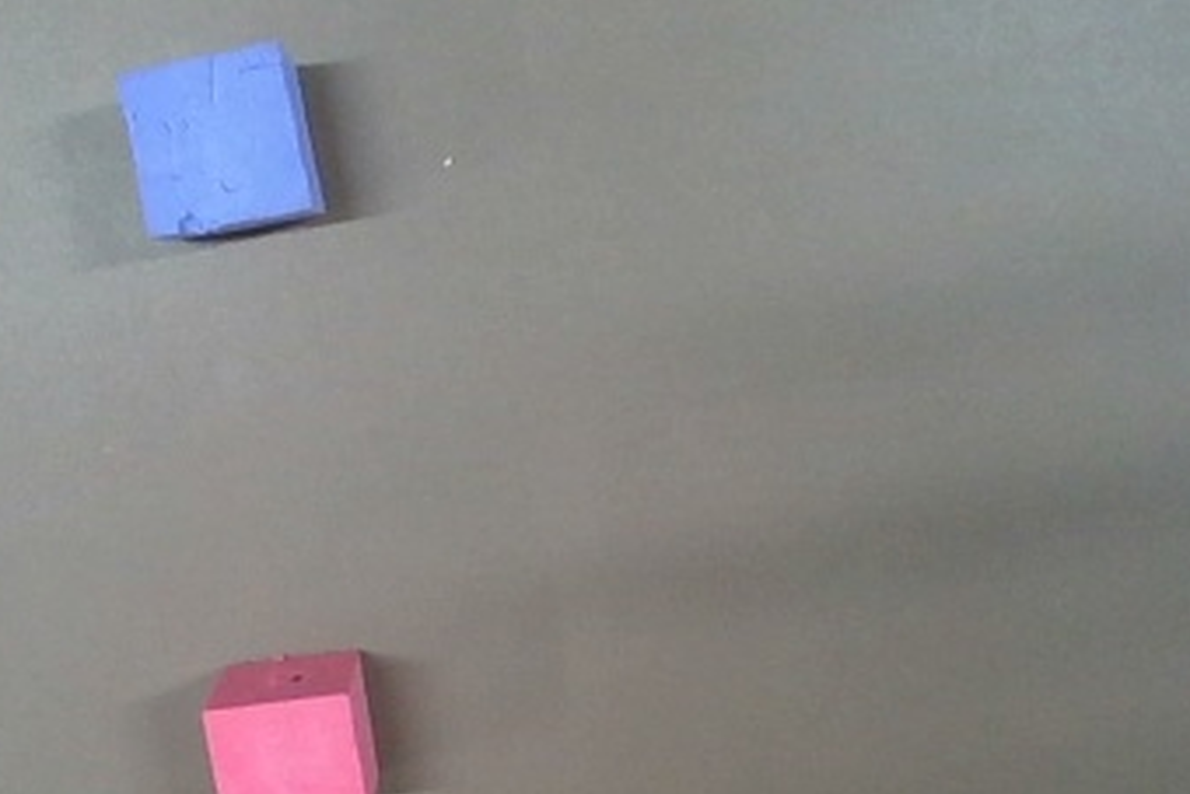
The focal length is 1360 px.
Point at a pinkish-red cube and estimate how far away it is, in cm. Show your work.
Location: (281, 722)
Endpoints: (212, 759), (371, 737)
Size in the image = sqrt((371 - 212)^2 + (759 - 737)^2) = 161 px
Real size ≈ 6.5 cm
Distance from the camera = focal length * real size / size in the image = 1360 * 6.5 / 161 = 54.9 cm
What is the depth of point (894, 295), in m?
0.550
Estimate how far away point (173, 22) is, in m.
0.531
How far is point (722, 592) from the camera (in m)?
0.583
